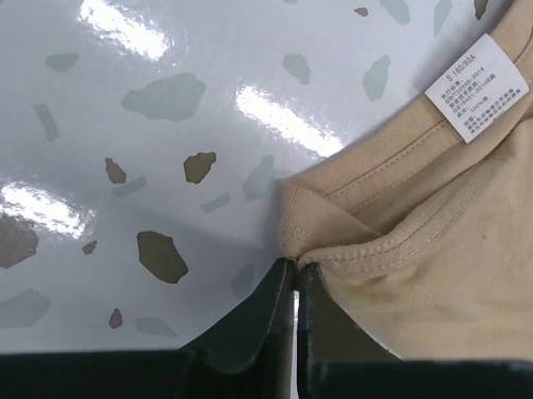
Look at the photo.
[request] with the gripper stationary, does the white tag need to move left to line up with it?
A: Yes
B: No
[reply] A: Yes
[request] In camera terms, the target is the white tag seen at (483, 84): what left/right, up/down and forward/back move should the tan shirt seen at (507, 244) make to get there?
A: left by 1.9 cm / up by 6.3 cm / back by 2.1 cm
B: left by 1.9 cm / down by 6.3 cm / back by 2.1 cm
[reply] A: left by 1.9 cm / up by 6.3 cm / back by 2.1 cm
